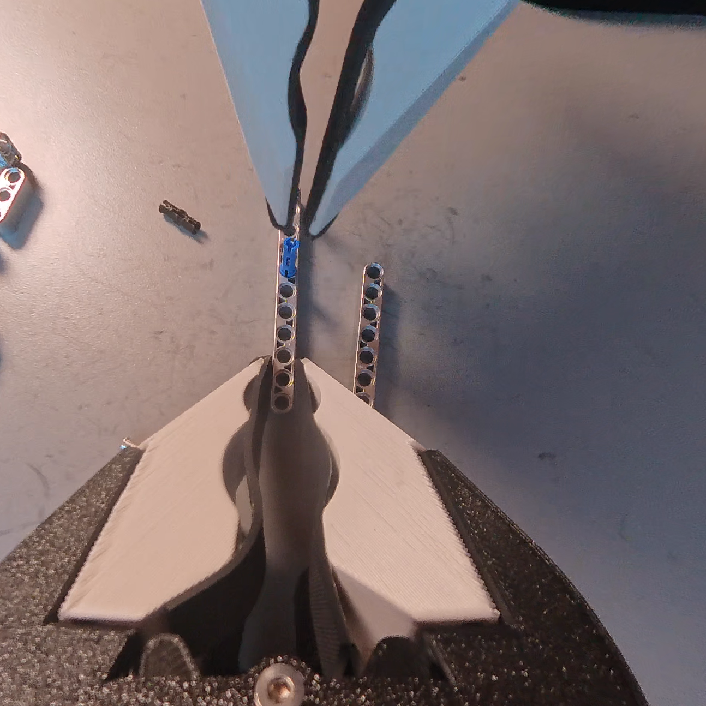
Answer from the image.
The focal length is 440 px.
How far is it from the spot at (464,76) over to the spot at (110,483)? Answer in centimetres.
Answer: 21.7
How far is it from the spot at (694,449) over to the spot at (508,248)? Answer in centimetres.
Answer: 9.8
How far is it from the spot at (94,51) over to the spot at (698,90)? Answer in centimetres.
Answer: 25.9
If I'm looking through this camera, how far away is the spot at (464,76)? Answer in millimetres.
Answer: 215
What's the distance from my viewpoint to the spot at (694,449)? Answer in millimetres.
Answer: 174
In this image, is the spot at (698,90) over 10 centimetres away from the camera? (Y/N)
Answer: Y.
